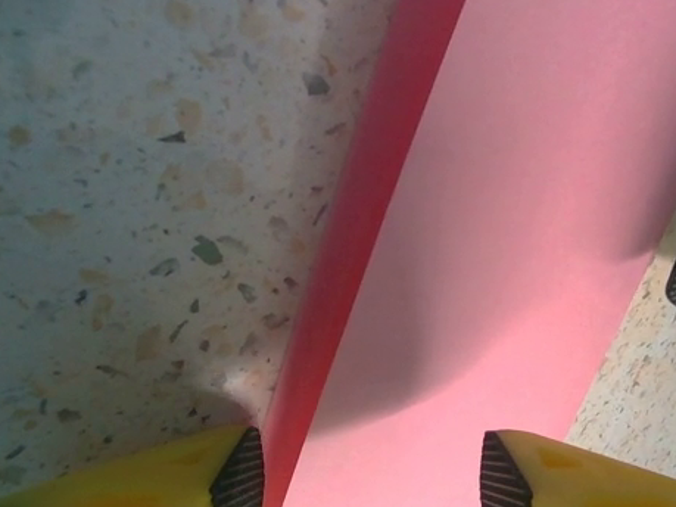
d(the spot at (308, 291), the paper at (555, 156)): 4.9 centimetres
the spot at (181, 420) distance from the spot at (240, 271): 2.5 centimetres
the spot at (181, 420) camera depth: 8.7 centimetres
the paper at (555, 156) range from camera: 9.9 centimetres
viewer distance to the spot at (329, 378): 8.9 centimetres
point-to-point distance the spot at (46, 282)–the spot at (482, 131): 6.2 centimetres
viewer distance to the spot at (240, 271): 8.2 centimetres
